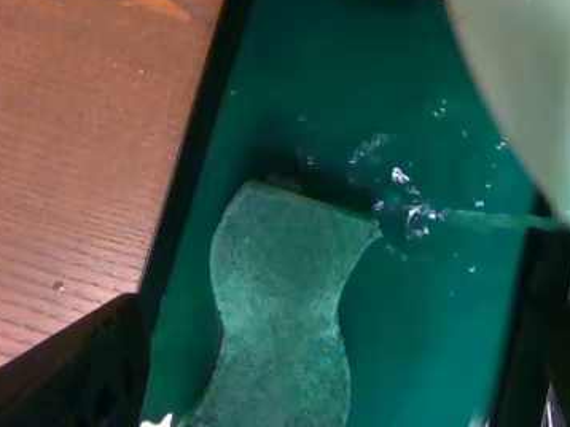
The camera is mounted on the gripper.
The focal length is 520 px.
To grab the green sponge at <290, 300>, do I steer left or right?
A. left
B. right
A
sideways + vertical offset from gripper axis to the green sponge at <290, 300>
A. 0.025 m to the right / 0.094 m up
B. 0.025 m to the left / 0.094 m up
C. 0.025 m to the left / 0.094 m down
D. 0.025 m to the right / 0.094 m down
C
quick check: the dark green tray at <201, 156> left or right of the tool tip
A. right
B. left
B
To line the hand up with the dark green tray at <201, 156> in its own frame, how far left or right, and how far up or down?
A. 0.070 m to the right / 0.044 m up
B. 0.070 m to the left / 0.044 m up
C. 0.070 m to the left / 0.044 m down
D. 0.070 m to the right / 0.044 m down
C
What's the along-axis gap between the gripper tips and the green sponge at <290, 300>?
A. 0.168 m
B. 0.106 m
B
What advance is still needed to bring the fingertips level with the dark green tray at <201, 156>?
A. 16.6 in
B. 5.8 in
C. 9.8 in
B
